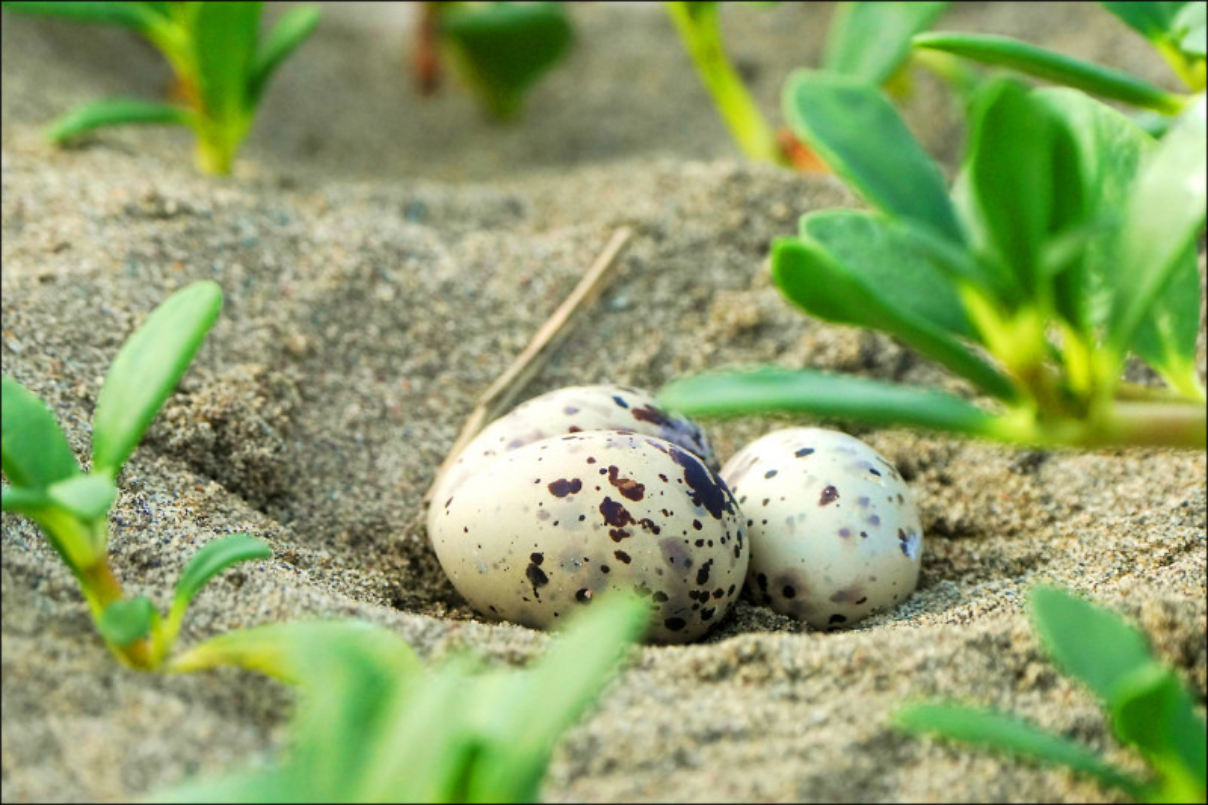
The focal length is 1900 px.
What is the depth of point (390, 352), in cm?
26.0
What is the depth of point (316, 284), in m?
0.264
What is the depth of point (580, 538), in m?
0.196
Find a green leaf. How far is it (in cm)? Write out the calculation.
Pixel: (825, 400)
Edge pixels: (665, 385), (994, 419)
Apparent size = √((994 − 665)² + (419 − 385)²) = 331 px
Physical size ≈ 2.7 cm
Distance from the camera = focal length × physical size / apparent size = 1900 × 2.7 / 331 = 15.5 cm
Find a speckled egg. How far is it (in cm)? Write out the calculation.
Pixel: (595, 533)
Edge pixels: (432, 524), (746, 542)
Apparent size = √((746 − 432)² + (542 − 524)²) = 315 px
Physical size ≈ 3.3 cm
Distance from the camera = focal length × physical size / apparent size = 1900 × 3.3 / 315 = 19.9 cm
